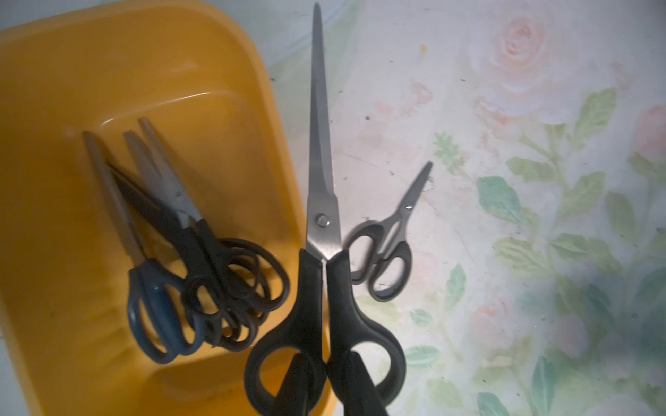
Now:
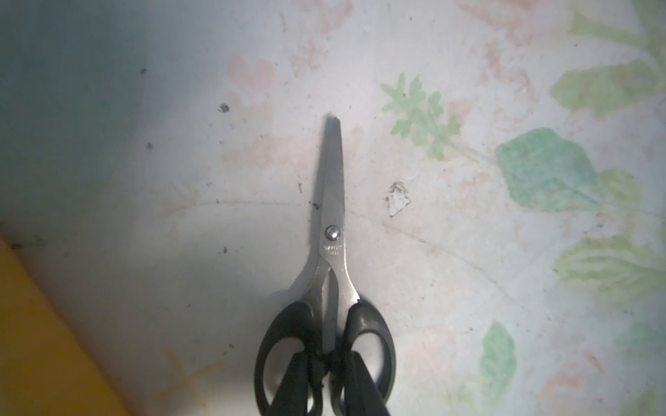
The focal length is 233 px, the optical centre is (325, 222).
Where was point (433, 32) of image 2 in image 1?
[461, 119]
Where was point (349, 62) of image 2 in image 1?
[424, 119]
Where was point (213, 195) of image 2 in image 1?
[350, 152]
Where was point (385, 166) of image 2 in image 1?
[427, 167]
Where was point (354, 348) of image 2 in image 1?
[389, 247]
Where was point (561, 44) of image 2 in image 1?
[514, 144]
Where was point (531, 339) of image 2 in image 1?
[474, 280]
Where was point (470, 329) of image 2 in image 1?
[446, 262]
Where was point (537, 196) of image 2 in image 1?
[491, 207]
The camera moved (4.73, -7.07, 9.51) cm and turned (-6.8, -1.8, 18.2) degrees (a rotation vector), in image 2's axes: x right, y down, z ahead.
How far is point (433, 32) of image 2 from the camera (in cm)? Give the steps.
Same point in image 1: (461, 119)
Lens distortion: small, but non-square pixels can throw off triangulation
Depth by eye ≈ 8.6 cm
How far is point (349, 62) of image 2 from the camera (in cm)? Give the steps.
Same point in image 1: (424, 119)
Lens distortion: small, but non-square pixels can throw off triangulation
Depth by eye ≈ 8.6 cm
